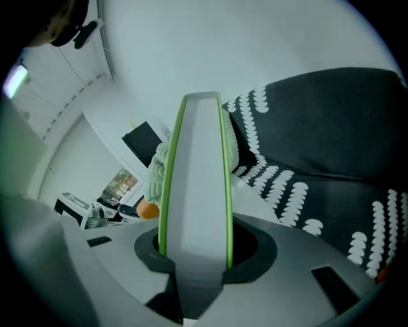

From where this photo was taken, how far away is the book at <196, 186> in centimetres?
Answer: 8.3
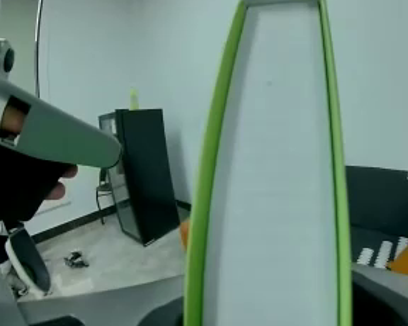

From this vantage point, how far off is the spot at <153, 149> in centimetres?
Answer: 183.9
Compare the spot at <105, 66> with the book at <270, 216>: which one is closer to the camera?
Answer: book at <270, 216>
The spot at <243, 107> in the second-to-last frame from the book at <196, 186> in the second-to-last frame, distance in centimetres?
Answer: 36.7
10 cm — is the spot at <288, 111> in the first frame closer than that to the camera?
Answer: No
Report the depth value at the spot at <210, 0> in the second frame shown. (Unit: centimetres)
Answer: 145.9
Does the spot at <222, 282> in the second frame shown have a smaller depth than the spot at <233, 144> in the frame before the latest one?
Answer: Yes
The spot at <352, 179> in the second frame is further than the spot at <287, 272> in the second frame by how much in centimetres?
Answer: 76.9
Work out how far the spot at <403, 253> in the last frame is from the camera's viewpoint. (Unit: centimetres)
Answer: 48.7
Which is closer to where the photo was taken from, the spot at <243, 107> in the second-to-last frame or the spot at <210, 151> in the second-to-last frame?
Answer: spot at <210, 151> in the second-to-last frame
